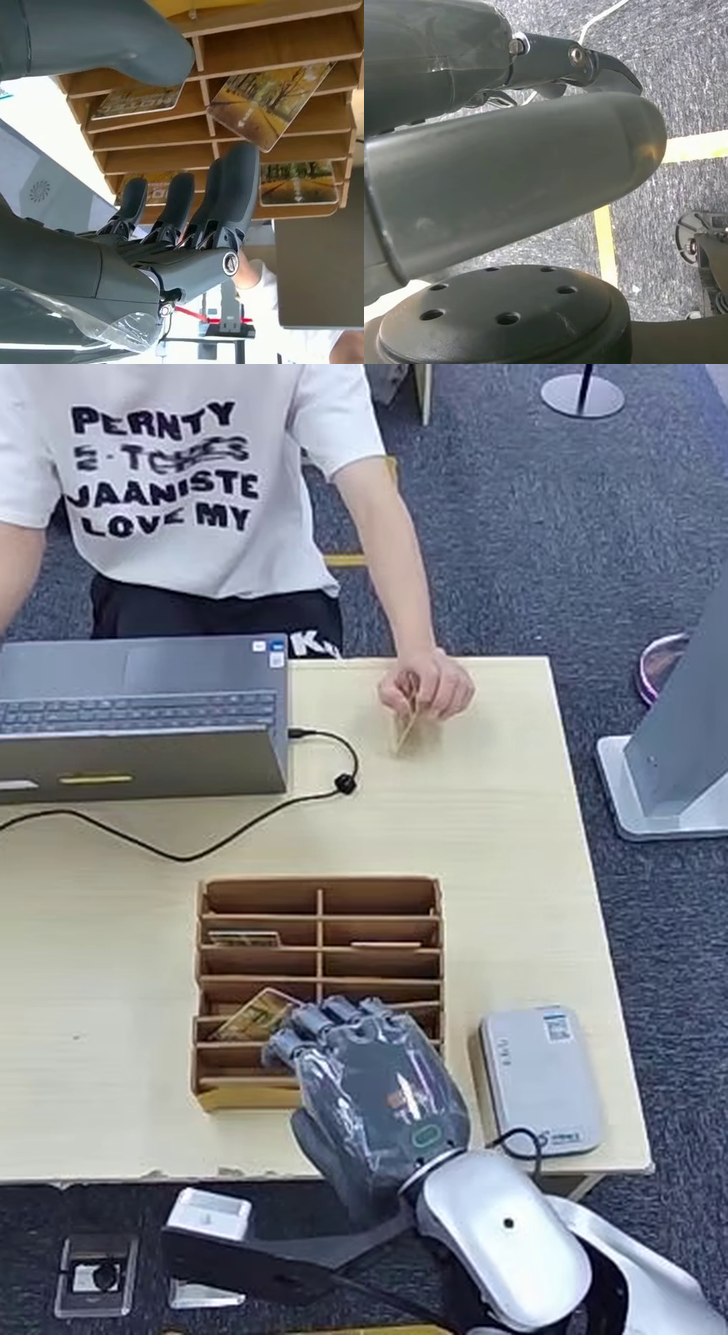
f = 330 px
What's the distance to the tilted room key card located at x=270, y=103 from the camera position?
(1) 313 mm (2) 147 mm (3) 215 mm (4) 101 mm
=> (3)
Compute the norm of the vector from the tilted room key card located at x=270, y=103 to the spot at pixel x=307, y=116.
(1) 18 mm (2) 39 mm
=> (2)
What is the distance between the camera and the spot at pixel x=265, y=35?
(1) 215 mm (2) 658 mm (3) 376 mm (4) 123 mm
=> (1)
